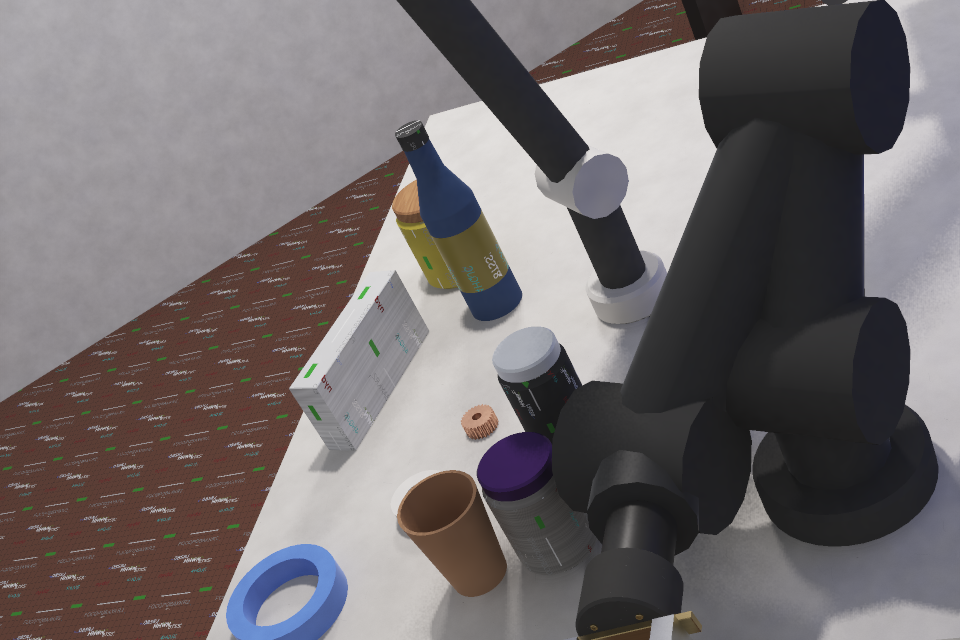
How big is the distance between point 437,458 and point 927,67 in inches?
27.69

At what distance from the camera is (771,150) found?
89.9cm

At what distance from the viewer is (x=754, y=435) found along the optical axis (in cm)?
110.4

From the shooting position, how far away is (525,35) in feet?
12.611

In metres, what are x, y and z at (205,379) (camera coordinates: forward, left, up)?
(3.261, 0.690, -0.150)

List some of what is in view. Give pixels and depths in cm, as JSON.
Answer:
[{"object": "cup", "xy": [459, 542], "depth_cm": 104.4}, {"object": "box", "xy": [360, 361], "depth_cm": 132.9}]

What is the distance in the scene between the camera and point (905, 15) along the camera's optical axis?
1546 millimetres

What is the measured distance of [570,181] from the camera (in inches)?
47.37

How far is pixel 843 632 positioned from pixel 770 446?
0.171 m

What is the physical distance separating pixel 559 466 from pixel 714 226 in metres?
0.214

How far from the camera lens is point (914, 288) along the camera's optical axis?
116.6 cm

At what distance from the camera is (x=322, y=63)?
142.61 inches

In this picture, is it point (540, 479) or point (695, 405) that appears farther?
point (540, 479)

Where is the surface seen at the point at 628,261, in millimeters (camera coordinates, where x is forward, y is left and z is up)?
(1274, -146, 57)

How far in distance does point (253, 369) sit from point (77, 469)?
492 mm

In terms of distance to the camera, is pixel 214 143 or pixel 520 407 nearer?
pixel 520 407

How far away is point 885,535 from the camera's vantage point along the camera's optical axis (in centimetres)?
96.2

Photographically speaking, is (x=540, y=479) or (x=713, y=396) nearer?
(x=713, y=396)
